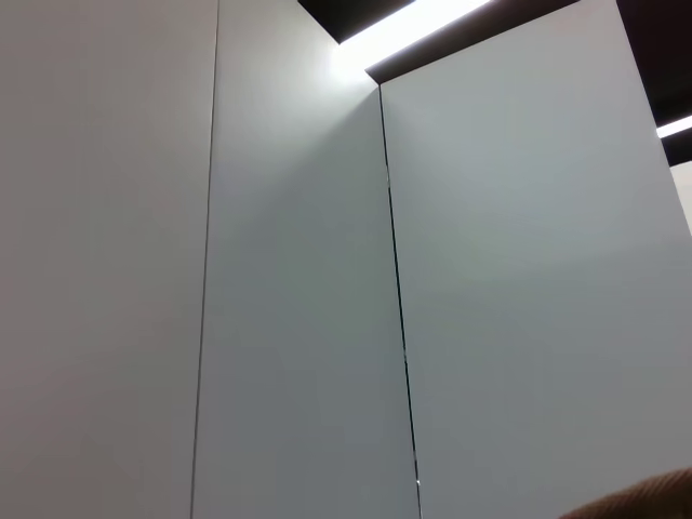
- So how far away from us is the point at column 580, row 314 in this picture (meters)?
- approximately 0.860m
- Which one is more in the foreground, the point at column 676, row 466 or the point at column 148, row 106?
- the point at column 148, row 106
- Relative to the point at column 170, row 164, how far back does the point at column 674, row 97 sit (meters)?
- approximately 2.347m
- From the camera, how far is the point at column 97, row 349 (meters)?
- approximately 0.523m
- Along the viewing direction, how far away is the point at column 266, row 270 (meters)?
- approximately 0.744m
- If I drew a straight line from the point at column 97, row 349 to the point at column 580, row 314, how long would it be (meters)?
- approximately 0.606m
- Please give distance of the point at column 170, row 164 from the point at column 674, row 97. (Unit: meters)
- approximately 2.958m
